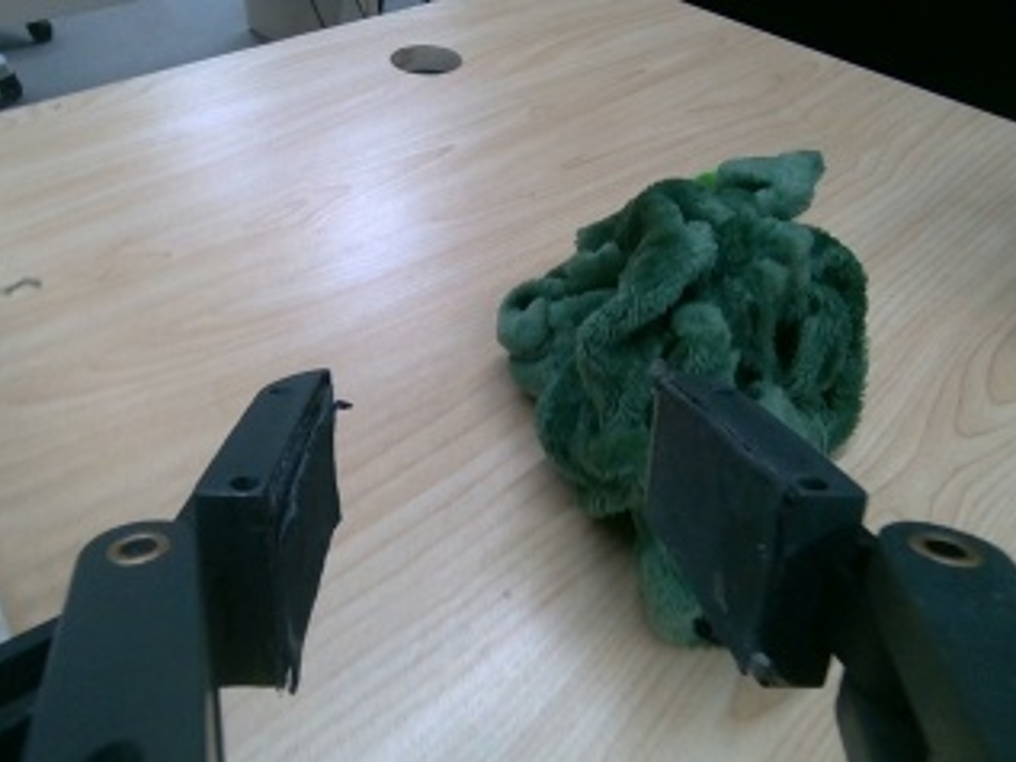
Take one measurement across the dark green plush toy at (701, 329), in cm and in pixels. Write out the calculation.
Actual size: about 11.8 cm
Edge pixels: (520, 384), (864, 281)
Size in the image = sqrt((864 - 520)^2 + (384 - 281)^2) = 359 px
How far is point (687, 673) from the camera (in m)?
0.194
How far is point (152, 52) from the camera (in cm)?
170.0
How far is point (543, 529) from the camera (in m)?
0.225
